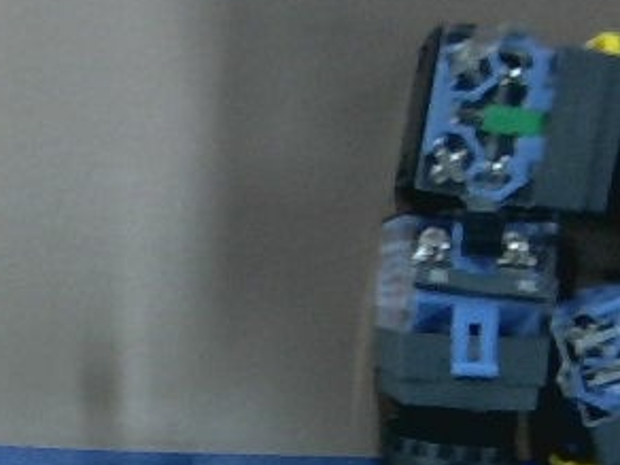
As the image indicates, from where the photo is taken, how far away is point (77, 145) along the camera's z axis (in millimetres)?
222

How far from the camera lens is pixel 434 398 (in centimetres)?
19.4

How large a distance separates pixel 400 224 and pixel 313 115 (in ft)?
0.125

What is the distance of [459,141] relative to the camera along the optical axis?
0.202 metres

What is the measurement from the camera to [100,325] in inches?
8.84

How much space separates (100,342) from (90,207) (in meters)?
0.032

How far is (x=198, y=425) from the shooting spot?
22.7 cm

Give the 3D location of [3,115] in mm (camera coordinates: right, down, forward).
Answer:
(-70, -27, 221)

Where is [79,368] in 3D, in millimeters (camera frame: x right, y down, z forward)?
(-54, 32, 224)

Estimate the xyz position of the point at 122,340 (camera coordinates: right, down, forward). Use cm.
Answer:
(-4.4, 2.5, 22.5)

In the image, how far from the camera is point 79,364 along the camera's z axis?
8.84 inches

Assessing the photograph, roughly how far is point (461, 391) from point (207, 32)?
0.097 m

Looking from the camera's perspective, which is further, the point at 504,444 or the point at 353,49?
the point at 353,49

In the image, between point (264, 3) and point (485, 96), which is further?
point (264, 3)

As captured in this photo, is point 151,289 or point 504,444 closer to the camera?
point 504,444

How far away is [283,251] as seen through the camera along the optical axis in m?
0.227

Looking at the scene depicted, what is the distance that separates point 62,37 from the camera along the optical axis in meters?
0.221

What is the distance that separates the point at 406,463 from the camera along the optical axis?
7.85 inches

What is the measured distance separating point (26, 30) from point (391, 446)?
0.400 feet

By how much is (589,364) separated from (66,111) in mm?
126

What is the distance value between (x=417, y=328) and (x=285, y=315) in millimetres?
41
